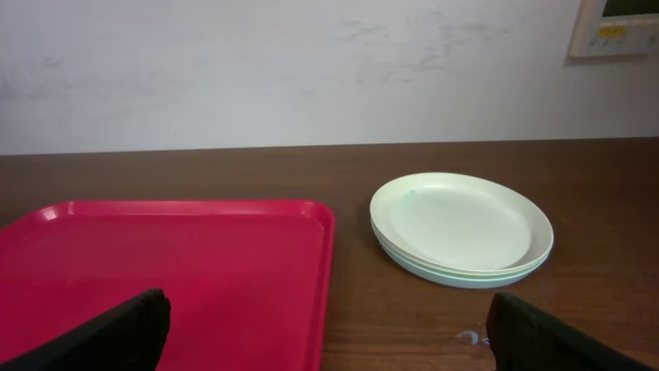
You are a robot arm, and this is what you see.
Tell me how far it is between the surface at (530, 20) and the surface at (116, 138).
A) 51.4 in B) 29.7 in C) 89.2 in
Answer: B
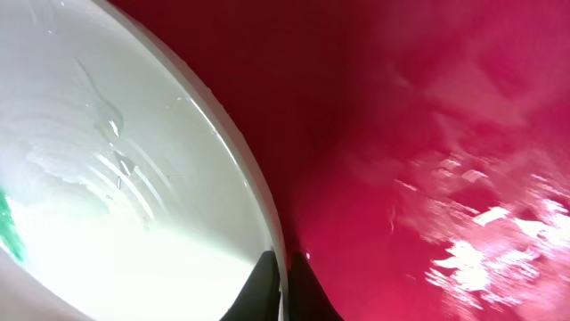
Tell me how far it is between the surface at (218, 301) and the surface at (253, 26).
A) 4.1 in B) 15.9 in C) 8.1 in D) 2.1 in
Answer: A
